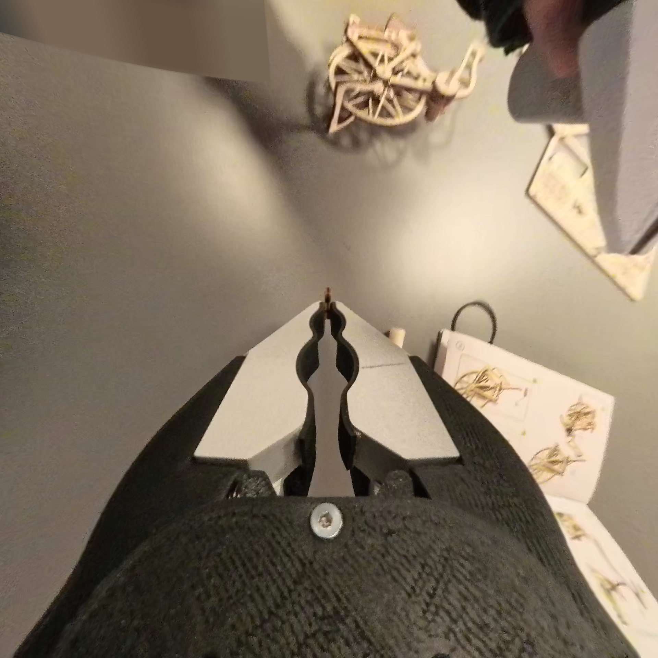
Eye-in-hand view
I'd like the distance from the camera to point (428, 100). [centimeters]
19.4 centimeters.
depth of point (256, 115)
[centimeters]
Maybe 17.2 centimeters.
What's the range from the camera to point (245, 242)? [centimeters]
Approximately 16.1 centimeters.
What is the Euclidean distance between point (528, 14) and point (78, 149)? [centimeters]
~19.5 centimeters
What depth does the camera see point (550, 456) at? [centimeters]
20.5 centimeters or so.
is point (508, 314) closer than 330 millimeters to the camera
yep
